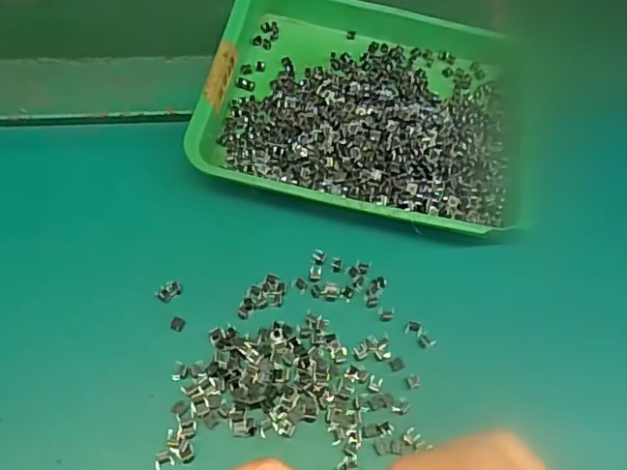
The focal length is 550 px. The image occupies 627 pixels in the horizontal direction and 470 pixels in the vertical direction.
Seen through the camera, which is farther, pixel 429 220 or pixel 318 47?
pixel 318 47

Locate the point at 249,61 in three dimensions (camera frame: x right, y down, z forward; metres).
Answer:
(-0.046, -0.123, 0.391)

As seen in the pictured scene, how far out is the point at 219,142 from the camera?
1.168 ft

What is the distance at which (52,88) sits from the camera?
1.194 feet

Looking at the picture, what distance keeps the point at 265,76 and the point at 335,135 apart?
0.250ft

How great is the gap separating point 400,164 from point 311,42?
13.1cm

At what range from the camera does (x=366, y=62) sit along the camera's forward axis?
395 millimetres

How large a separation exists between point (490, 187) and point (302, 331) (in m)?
0.154

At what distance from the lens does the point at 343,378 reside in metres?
0.291

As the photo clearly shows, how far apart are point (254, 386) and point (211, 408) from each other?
2.4 cm

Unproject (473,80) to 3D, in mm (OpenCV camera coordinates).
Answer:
(115, -111, 402)

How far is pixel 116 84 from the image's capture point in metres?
0.379

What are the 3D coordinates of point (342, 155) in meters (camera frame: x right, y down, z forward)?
(0.018, -0.049, 0.340)

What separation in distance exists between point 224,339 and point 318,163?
121 mm

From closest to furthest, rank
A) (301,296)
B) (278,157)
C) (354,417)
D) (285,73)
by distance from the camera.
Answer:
(354,417) < (301,296) < (278,157) < (285,73)

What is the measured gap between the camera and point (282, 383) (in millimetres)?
286

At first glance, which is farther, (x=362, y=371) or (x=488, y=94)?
(x=488, y=94)

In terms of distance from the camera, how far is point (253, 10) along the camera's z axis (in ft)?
1.312

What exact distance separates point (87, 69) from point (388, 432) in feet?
1.005

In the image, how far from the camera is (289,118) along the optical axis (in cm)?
36.1

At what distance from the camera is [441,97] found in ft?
1.266

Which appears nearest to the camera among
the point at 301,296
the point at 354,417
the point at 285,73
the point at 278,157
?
the point at 354,417

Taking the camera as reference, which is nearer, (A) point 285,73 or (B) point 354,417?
(B) point 354,417
